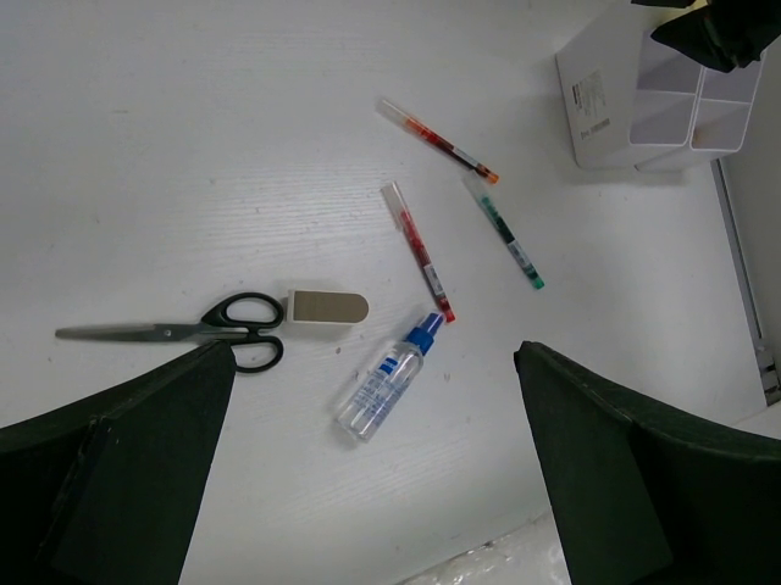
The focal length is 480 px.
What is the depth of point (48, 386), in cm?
32.6
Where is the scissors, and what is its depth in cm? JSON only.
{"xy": [215, 326], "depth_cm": 36.9}
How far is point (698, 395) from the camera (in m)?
0.582
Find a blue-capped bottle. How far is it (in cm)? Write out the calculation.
Location: (375, 399)
Edge pixels: (350, 433), (438, 313)
Apparent size = sqrt((438 - 350)^2 + (433 - 313)^2) = 149 px
Physical size ≈ 12.9 cm
Distance = focal length * physical size / apparent size = 480 * 12.9 / 149 = 41.6 cm
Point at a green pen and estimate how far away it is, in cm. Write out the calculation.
Location: (472, 182)
Edge pixels: (468, 174), (538, 289)
Apparent size = sqrt((538 - 468)^2 + (289 - 174)^2) = 135 px
Physical size ≈ 13.8 cm
Distance = focal length * physical size / apparent size = 480 * 13.8 / 135 = 49.1 cm
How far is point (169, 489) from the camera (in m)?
0.107
